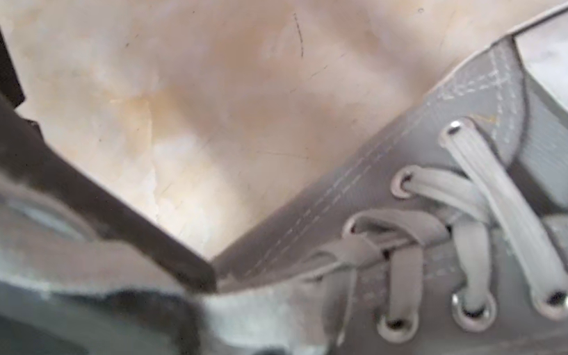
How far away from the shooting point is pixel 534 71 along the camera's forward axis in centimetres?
11.1

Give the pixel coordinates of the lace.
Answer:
(249, 322)

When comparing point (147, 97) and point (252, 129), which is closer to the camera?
point (252, 129)

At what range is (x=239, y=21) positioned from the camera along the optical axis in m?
0.222

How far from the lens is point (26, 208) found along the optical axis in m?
0.067

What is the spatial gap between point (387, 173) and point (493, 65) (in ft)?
0.127

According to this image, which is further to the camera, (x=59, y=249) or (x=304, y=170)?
(x=304, y=170)

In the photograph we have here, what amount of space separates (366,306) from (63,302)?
0.213ft

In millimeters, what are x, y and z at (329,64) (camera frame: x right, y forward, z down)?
(19, 190, -44)

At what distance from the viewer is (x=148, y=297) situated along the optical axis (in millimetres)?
74

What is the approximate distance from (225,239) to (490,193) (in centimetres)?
11.1

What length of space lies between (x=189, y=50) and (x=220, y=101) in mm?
39

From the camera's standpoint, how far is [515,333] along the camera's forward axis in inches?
4.06

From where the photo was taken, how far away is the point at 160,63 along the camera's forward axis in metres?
0.240

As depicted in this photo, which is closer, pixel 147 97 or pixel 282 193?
pixel 282 193

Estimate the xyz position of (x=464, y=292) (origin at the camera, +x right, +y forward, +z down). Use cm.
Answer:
(3.9, 10.5, 2.2)

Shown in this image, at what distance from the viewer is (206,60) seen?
0.224m

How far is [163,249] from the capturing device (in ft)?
0.262
